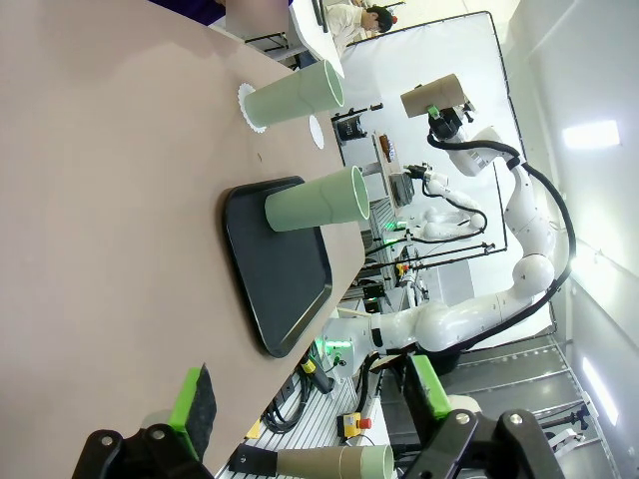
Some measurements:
**Can you tell how far point (540, 55) is from the camera in feet? Answer in JSON.**
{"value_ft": 9.6}

**Can you tell how far point (591, 139) is from the camera in feet? Answer in JSON.**
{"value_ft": 8.1}

**Can you tell how far point (68, 396) is from the camera in feet? Answer in JSON.**
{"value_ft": 0.7}

**Can you tell how far point (453, 203) is from the camera in feet? Answer in JSON.**
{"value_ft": 7.6}

**Can you tell how far point (143, 331) is from the camera in feet? Answer in JSON.**
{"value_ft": 1.0}

**Can you tell how far point (584, 413) is from the camera in feet? Answer in JSON.**
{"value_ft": 8.6}

**what is distance between point (591, 139) and point (540, 55)
(in feet) Answer in JSON.**
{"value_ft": 3.7}

